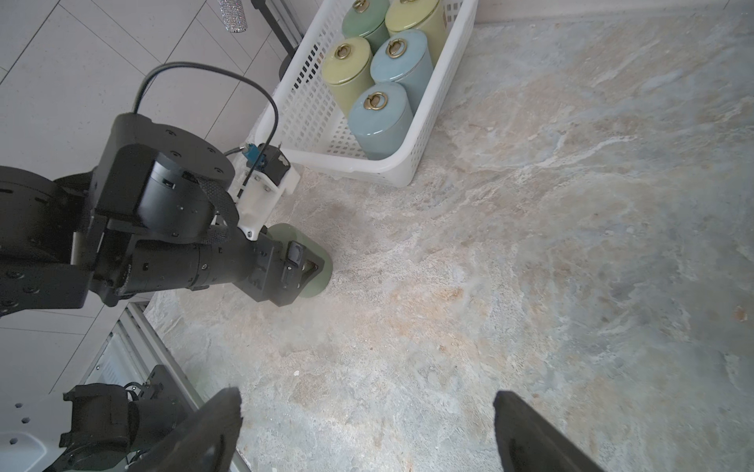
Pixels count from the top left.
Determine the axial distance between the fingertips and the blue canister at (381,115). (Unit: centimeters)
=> 31cm
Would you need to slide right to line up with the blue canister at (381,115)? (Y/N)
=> Y
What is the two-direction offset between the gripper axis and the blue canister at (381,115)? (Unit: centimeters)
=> right by 2cm, then up by 8cm
